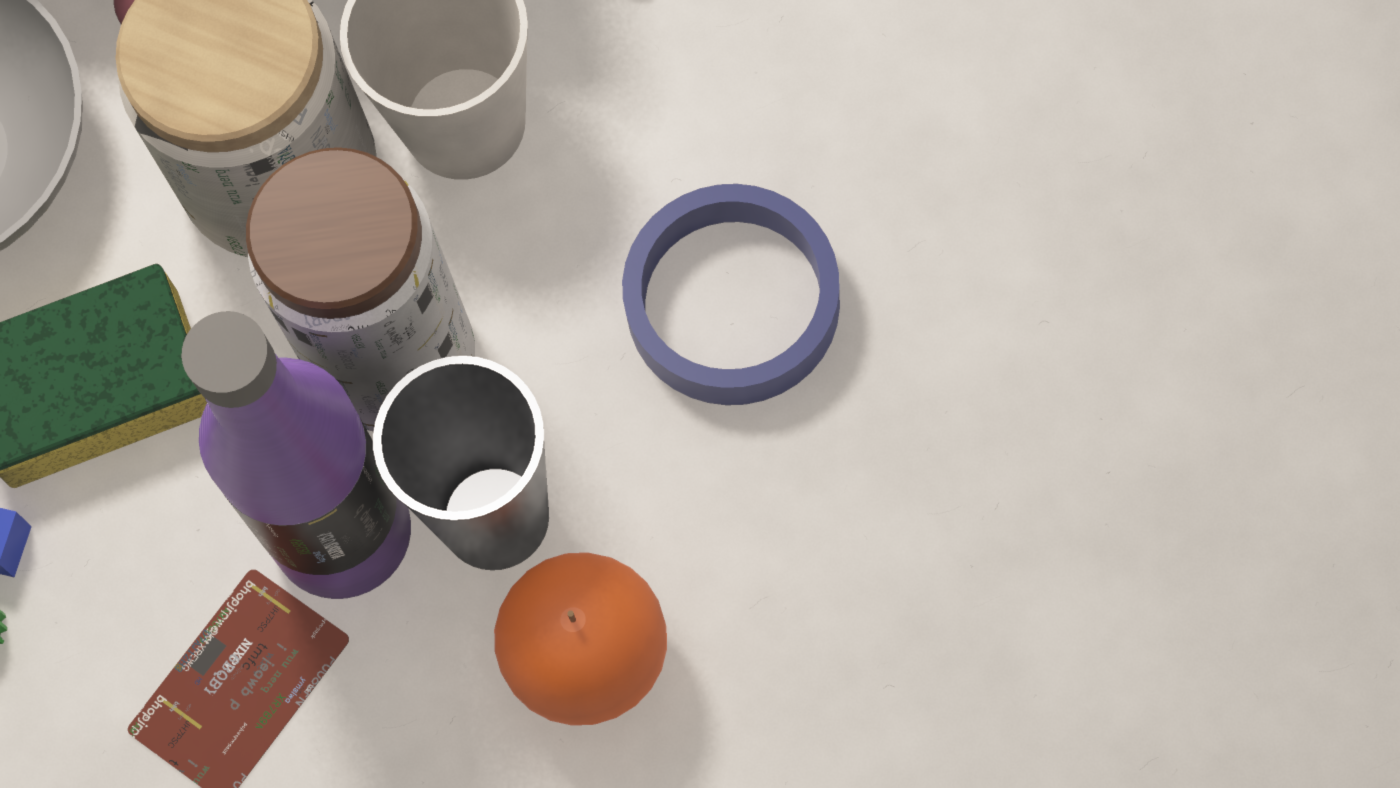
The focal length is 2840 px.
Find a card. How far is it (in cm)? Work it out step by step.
Location: (238, 684)
Endpoints: (175, 767), (300, 602)
Span in pixels = √((300 − 175)² + (767 − 602)²) = 207 px
Actual span ≈ 8.5 cm
Distance from the camera = focal length × actual span / span in pixels = 2840 × 8.5 / 207 = 116.6 cm
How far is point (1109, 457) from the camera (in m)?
1.196
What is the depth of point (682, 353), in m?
1.221
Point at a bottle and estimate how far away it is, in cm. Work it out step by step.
Location: (294, 460)
Endpoints: (222, 491), (357, 414)
Span in pixels = √((357 − 222)² + (491 − 414)²) = 155 px
Actual span ≈ 5.8 cm
Distance from the camera = focal length × actual span / span in pixels = 2840 × 5.8 / 155 = 106.3 cm
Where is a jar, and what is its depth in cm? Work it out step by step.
Location: (354, 273)
Endpoints: (279, 326), (435, 234)
Span in pixels = √((435 − 279)² + (326 − 234)²) = 181 px
Actual span ≈ 7.0 cm
Distance from the camera = focal length × actual span / span in pixels = 2840 × 7.0 / 181 = 109.8 cm
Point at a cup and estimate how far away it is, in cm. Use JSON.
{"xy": [443, 74], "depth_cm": 126.5}
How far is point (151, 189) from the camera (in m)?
1.259
